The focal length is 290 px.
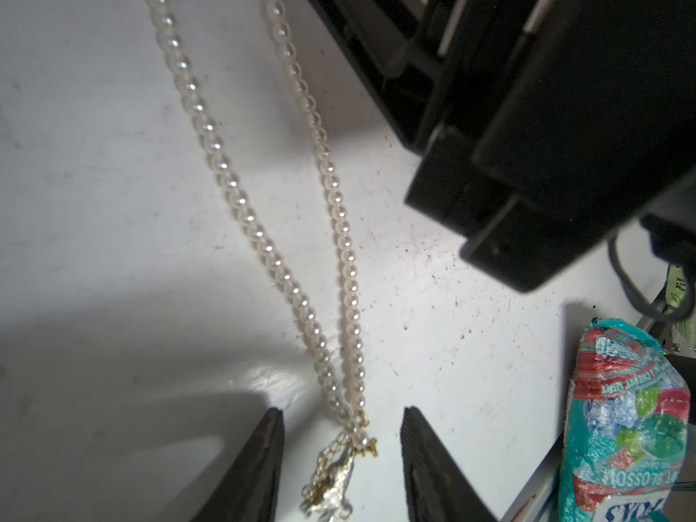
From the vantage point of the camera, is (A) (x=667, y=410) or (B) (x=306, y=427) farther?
(A) (x=667, y=410)

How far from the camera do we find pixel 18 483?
0.210 feet

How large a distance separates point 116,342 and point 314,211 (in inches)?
2.64

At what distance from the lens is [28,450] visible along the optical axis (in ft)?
0.21

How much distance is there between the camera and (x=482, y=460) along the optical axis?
167mm

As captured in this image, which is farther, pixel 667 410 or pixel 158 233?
pixel 667 410

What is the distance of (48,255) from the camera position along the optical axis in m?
0.07

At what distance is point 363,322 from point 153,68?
0.333ft

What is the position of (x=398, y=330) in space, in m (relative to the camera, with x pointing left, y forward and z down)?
(-0.022, 0.129, 0.028)

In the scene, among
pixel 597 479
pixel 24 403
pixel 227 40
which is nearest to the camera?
pixel 24 403

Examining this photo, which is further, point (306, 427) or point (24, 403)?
point (306, 427)

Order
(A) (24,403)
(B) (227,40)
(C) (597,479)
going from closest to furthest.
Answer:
(A) (24,403), (B) (227,40), (C) (597,479)

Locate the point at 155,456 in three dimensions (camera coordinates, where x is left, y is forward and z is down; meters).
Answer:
(0.052, 0.079, 0.050)

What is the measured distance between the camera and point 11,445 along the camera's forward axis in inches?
2.49

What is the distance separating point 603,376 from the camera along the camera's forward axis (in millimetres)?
209

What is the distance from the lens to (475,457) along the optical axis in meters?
0.16

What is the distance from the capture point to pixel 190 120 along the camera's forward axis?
82 mm

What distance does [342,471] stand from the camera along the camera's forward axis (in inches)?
4.37

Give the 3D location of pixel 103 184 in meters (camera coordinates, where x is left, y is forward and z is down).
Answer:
(0.061, 0.071, -0.018)

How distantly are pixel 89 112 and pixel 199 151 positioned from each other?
25 mm

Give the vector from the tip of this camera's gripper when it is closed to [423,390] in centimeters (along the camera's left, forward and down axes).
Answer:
(-3.7, 4.3, 0.8)

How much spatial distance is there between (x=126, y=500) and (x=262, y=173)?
0.09 m

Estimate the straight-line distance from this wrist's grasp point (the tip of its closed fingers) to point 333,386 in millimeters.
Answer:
15

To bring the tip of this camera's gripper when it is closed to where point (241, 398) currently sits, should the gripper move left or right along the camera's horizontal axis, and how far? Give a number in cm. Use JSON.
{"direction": "left", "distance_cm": 3.1}

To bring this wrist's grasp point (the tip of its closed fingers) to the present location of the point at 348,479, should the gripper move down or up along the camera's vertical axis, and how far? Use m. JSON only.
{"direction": "down", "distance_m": 0.028}

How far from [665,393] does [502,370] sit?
14.2 cm

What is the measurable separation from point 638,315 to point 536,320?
0.25 meters
